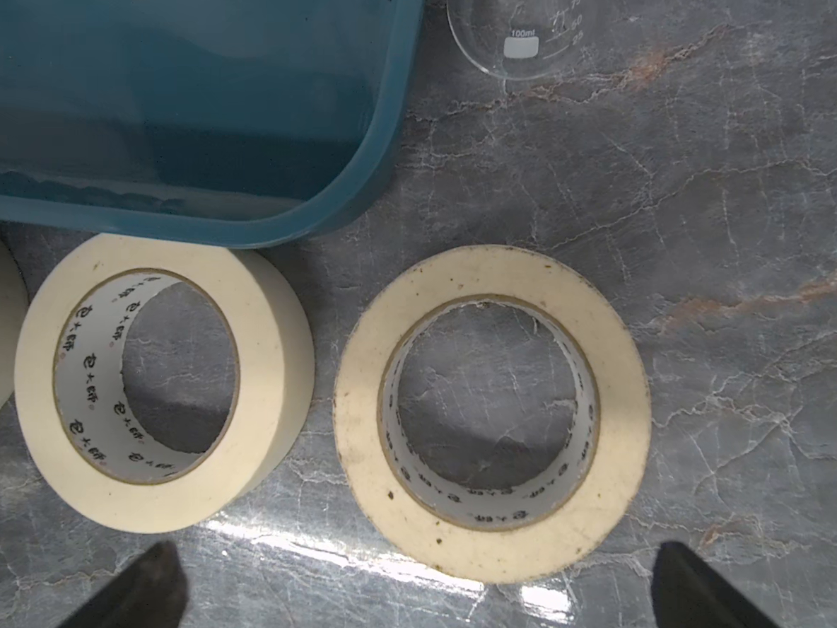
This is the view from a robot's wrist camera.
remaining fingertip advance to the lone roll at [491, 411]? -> 10.6 cm
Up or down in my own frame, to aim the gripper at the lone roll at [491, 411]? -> down
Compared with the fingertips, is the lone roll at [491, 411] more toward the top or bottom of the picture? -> top
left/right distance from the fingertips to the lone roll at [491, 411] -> 3.4 cm right
